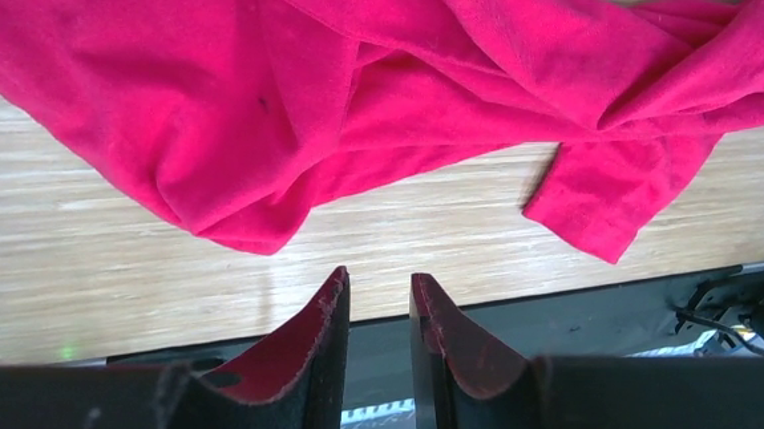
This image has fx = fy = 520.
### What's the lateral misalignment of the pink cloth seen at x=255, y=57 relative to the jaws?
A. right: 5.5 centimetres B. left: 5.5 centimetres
B

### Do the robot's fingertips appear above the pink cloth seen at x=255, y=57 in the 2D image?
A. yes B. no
B

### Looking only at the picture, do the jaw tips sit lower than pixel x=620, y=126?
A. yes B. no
A

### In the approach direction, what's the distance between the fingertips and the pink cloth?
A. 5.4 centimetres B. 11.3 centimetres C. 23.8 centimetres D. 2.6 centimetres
B

